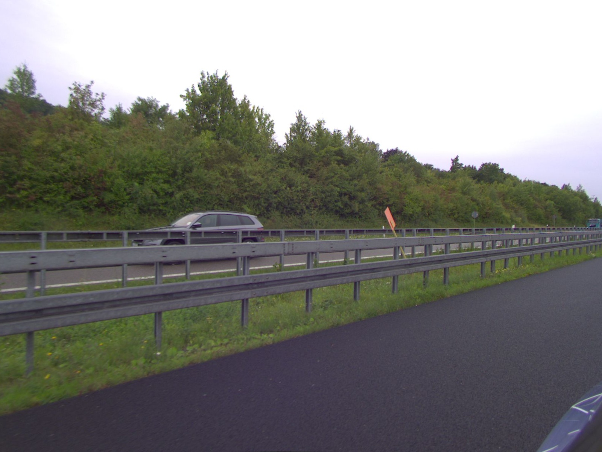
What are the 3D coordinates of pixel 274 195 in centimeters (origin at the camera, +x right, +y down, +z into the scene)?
(-194, -213, 2700)

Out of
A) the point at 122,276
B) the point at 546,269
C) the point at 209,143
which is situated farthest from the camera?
the point at 209,143

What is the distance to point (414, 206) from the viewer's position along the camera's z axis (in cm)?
4038

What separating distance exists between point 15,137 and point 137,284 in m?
15.8

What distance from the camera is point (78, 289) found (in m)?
6.64

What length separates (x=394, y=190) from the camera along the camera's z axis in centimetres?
4094

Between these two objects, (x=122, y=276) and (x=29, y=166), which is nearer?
(x=122, y=276)

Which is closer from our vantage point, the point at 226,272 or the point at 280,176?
the point at 226,272

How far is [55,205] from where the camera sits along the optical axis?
58.6 feet

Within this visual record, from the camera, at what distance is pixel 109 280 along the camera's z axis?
803 cm

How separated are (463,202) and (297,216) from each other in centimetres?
2911

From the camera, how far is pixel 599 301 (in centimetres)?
744

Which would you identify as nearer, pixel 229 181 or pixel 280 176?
pixel 229 181

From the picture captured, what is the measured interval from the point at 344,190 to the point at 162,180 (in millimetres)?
16204

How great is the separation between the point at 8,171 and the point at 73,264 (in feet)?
58.5

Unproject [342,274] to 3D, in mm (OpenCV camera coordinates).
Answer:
(710, 796, 6437)

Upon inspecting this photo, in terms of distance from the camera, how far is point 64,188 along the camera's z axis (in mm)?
18276

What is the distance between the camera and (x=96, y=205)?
19.8 m

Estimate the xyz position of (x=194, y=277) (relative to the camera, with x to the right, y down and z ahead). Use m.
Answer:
(-2.50, 1.15, 8.66)

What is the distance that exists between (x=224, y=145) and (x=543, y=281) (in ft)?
73.3

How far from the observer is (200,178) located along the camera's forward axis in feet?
76.0

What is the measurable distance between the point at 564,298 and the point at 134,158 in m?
20.7

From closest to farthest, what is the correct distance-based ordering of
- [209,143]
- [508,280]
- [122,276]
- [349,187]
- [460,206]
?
1. [122,276]
2. [508,280]
3. [209,143]
4. [349,187]
5. [460,206]
